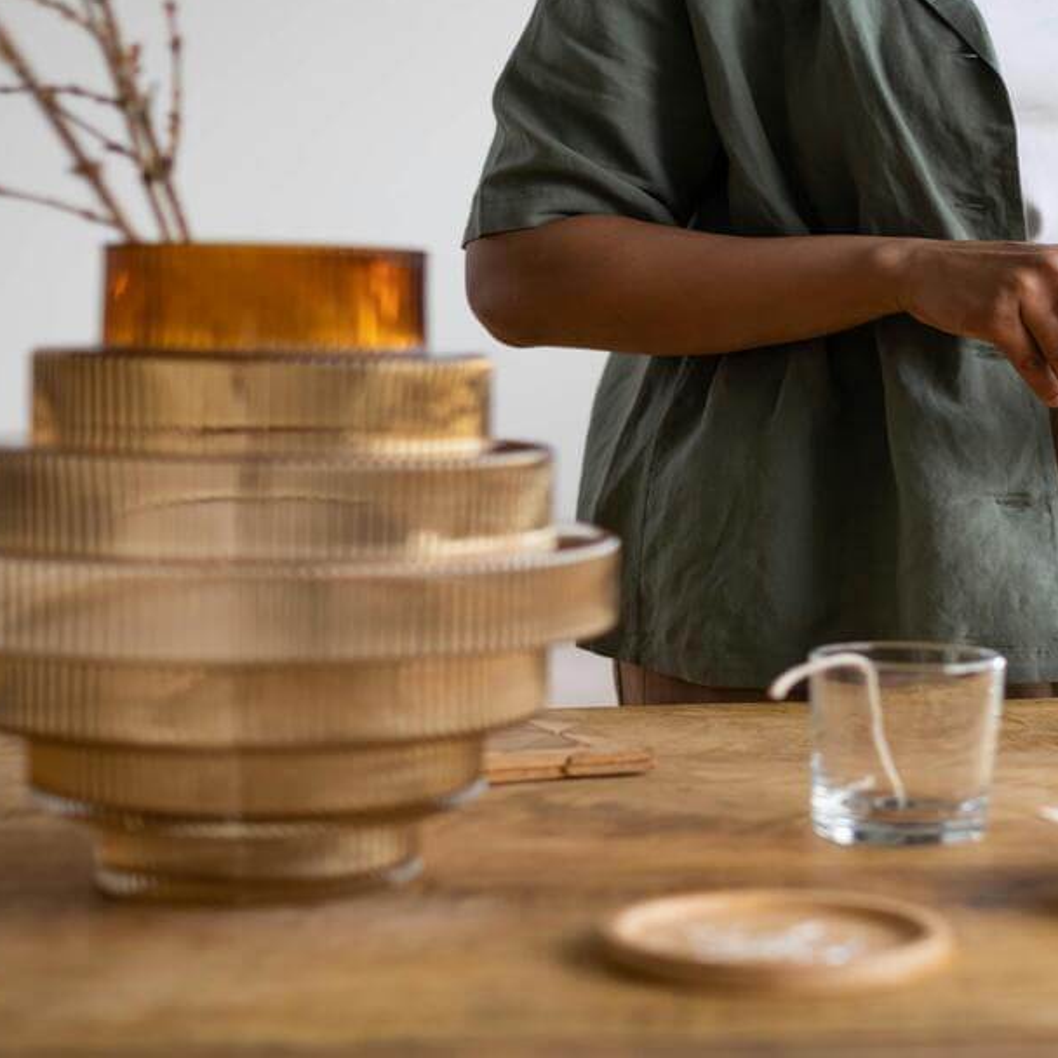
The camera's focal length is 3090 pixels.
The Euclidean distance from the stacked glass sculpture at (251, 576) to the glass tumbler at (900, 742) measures 0.3 m.
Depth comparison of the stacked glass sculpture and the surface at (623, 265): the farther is the surface at (623, 265).
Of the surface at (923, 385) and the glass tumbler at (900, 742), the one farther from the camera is the surface at (923, 385).
